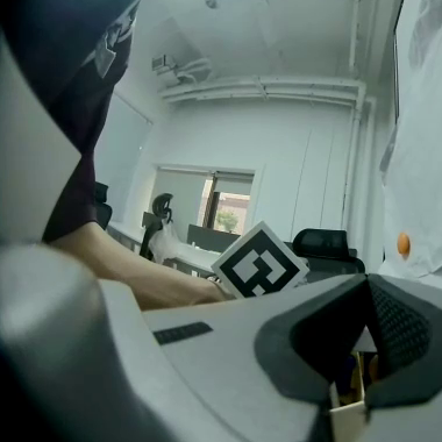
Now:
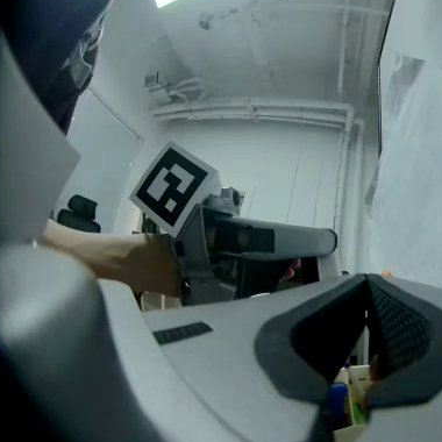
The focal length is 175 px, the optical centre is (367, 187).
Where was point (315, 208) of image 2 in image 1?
[325, 185]
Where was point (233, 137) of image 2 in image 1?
[242, 116]
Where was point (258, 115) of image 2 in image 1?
[268, 93]
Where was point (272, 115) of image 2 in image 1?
[282, 93]
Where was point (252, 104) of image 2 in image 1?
[262, 82]
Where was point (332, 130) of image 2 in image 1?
[342, 108]
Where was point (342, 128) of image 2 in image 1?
[353, 106]
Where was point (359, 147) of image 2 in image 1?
[371, 124]
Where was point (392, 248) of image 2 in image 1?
[412, 210]
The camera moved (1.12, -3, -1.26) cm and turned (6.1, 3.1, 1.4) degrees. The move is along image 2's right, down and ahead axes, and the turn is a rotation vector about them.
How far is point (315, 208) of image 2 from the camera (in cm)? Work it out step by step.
In image 1: (325, 185)
Lens distortion: small
Without the rotation = (325, 185) rotated by (-6.1, -3.1, -1.4) degrees = (315, 205)
Shift in y = 205 − 208 = -3 px, too small to triangulate
Estimated depth ≈ 194.6 cm
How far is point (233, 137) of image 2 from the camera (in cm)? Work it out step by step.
In image 1: (242, 116)
Lens distortion: too large to triangulate
Estimated depth ≈ 208.9 cm
